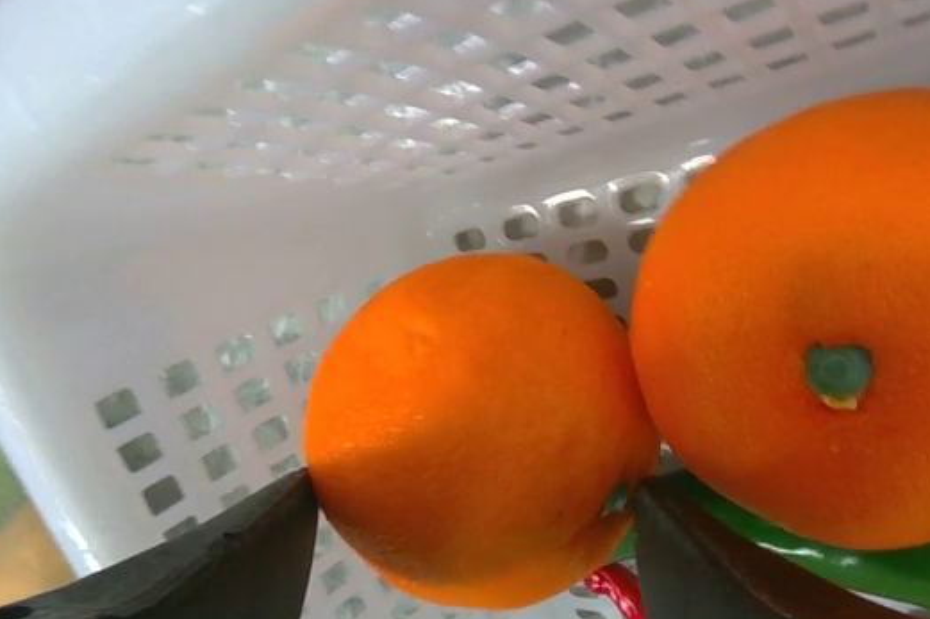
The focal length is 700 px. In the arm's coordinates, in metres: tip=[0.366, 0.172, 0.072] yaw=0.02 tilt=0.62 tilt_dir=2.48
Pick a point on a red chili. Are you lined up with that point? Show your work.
Red chili: pixel (613, 580)
Going straight down, the gripper lands at: (472, 490)
Offset right in the picture: about 0.019 m
Offset up in the picture: about -0.053 m
Picture right, in the arm's axes = (cos(yaw), sin(yaw)) = (cos(0.02), sin(0.02)) = (1.000, 0.020)
Picture up, in the arm's axes = (-sin(yaw), cos(yaw)) = (-0.020, 1.000)
Move = offset right * picture right + offset up * picture up = 0.019 * (1.000, 0.020) + (-0.053) * (-0.020, 1.000) = (0.020, -0.053) m
Target = tip + move = (0.366, 0.172) + (0.020, -0.053) = (0.386, 0.119) m
Distance to move = sqrt(0.020^2 + (-0.053)^2) = 0.057 m
Lined up (within 0.02 m)? 0.057 >= 0.02, so no
